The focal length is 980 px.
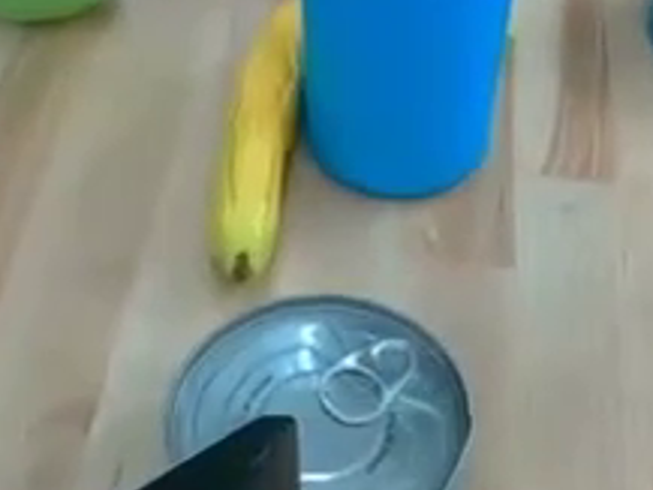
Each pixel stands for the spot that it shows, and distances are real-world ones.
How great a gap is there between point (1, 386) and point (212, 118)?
0.456ft

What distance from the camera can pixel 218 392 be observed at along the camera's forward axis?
0.28 meters

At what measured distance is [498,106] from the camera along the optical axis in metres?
0.41

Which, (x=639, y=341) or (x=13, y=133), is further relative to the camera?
(x=13, y=133)

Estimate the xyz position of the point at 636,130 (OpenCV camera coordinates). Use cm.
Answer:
(13.1, -4.8, 40.3)

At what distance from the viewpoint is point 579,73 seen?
42.7 cm

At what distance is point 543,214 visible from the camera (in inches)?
14.56

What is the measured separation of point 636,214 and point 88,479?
21.8cm

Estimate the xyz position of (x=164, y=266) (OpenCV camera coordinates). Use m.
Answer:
(-0.055, 0.008, 0.355)

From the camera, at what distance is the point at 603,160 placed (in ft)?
1.28

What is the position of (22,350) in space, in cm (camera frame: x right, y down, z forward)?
(-9.7, 3.5, 33.2)

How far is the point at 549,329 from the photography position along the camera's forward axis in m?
0.34

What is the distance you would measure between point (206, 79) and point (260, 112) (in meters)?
0.07

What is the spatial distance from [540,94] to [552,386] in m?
0.15

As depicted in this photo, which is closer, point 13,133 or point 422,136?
point 422,136

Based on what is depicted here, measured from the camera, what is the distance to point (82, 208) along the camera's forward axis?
373mm

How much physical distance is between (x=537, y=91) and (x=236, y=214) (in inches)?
6.12

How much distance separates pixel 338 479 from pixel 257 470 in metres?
0.18

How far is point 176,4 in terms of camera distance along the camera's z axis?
0.46 m

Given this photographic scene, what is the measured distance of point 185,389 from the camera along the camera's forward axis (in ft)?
0.93
